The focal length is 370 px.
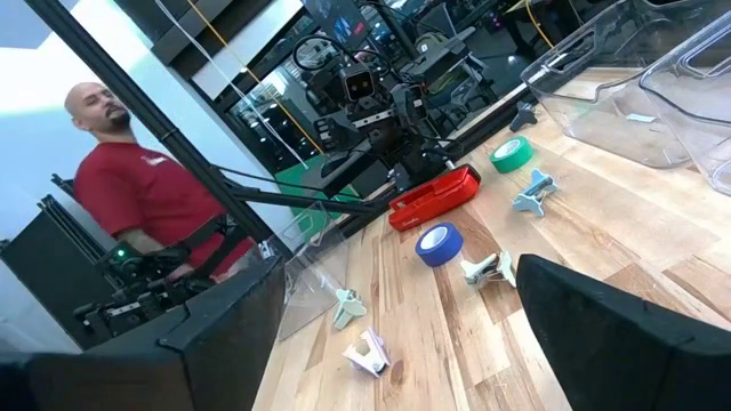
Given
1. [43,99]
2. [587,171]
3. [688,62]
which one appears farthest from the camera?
[43,99]

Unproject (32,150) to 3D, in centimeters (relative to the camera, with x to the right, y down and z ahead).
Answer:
(-246.5, -39.9, 266.1)

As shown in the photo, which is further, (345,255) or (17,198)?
(17,198)

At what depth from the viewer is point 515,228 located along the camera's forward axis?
0.439 m

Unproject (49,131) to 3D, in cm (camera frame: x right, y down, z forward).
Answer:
(-242.5, -55.0, 275.5)

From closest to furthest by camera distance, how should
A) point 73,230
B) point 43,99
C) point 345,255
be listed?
point 345,255
point 73,230
point 43,99

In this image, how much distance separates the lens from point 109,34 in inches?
124.62

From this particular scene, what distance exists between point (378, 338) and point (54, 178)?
9.391 feet

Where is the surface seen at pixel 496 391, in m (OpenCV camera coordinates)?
(0.095, 0.145, 0.288)

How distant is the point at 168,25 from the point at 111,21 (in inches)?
17.89

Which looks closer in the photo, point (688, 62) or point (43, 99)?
point (688, 62)

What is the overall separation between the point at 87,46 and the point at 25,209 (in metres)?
2.683

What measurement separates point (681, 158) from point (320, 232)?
625mm

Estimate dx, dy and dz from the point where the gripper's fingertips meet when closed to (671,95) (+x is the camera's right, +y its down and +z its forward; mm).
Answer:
(212, -101, 167)

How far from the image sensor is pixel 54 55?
2.921 meters

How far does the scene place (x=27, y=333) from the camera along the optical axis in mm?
2704

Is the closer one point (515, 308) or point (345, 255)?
point (515, 308)

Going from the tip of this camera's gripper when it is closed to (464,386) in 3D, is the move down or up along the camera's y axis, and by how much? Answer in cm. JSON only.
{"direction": "down", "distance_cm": 13.4}

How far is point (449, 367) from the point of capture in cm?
33.9

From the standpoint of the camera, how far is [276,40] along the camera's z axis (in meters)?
3.430

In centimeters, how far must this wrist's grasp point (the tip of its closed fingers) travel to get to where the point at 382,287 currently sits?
44.3

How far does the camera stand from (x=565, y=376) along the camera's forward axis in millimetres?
87

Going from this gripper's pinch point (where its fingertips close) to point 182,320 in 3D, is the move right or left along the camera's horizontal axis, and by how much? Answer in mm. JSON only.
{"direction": "left", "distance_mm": 46}

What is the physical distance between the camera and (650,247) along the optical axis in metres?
0.299

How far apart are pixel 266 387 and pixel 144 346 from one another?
537mm

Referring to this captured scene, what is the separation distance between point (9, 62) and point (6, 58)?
0.091 feet

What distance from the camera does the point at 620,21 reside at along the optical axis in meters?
0.549
